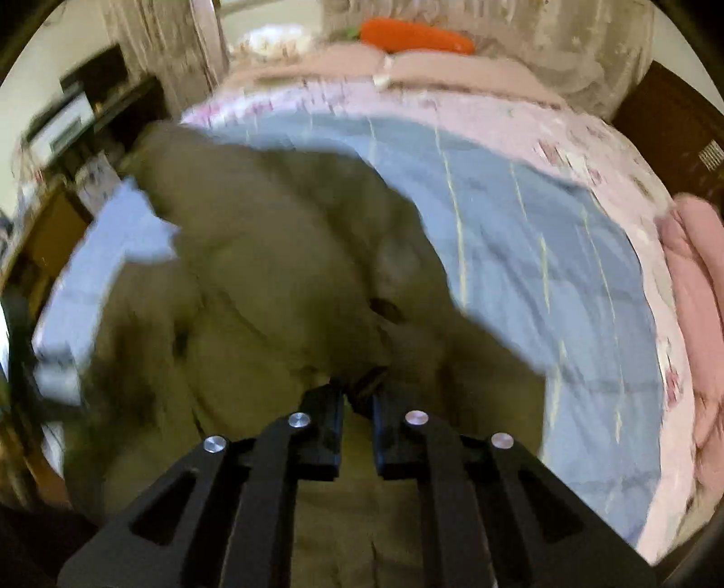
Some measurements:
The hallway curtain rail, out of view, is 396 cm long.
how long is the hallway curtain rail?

396 cm

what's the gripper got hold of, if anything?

Dark olive-brown fabric

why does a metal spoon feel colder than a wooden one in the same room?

Metal conducts heat away from your hand faster than wood does.

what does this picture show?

A black two-fingered gripper handling a dark olive cloth or garment beside a made-up bed.

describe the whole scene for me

A bedroom seen from above a gripper, with a large bed covered in blue over a pink floral sheet. A dark olive piece of fabric hangs in front of the bed, blurred by motion. There are pillows and an orange item at the head of the bed, pink bedding on the right, and a cluttered desk on the left.

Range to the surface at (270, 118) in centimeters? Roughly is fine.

61 cm

